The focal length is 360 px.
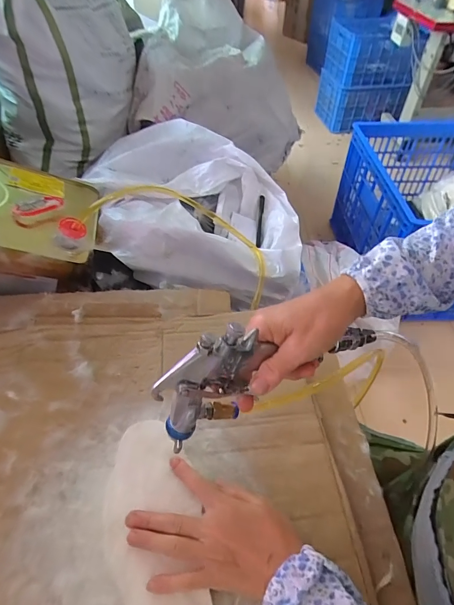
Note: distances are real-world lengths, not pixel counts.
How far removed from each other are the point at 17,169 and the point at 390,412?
1268 mm

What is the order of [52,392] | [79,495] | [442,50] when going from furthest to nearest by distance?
[442,50], [52,392], [79,495]

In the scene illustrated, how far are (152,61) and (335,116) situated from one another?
5.925 ft

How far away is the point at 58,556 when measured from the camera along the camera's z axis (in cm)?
35.5

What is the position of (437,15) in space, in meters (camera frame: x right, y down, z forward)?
(1.116, -1.522, 1.906)

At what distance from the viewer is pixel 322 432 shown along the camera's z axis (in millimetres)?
447

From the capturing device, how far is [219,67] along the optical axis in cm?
90.9

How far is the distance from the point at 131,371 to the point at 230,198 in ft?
1.542

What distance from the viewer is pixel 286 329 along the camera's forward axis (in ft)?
0.968

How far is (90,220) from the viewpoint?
2.304 ft

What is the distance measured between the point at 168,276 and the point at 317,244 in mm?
830

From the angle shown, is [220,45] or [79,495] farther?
[220,45]

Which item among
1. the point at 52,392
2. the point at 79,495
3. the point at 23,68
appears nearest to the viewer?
the point at 79,495

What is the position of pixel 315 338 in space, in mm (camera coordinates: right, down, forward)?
(71, 29, 289)

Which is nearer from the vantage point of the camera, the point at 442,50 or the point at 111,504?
the point at 111,504

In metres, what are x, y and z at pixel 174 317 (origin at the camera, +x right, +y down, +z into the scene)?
(-0.082, 0.023, 0.563)

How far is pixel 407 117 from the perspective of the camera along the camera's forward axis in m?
2.121

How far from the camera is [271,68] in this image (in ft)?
3.561

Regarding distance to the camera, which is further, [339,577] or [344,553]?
[344,553]

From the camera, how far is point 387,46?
212.6cm

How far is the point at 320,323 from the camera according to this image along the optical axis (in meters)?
0.289

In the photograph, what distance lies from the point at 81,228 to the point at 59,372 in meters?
0.267

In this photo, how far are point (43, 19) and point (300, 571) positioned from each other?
100.1cm
